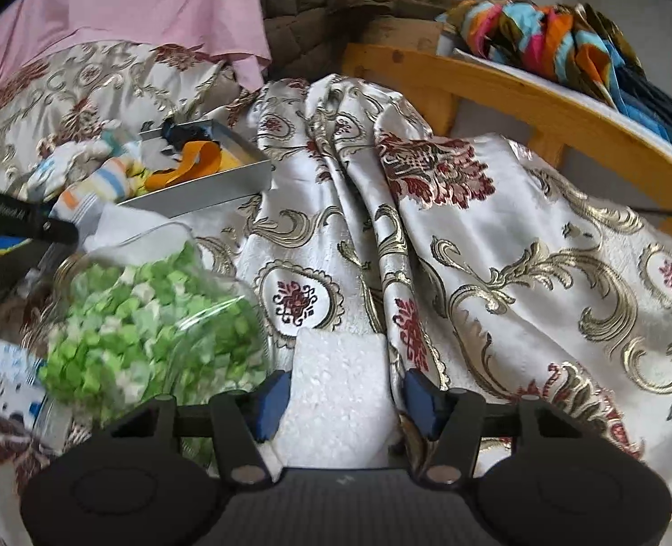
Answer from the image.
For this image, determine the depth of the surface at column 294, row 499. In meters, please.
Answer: 0.047
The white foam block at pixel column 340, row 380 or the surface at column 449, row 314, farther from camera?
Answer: surface at column 449, row 314
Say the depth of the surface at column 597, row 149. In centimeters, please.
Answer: 26.4
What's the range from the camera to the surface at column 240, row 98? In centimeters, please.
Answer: 57.6
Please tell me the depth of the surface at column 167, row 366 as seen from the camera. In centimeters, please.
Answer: 13.7
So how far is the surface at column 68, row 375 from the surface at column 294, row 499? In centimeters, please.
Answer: 15.9
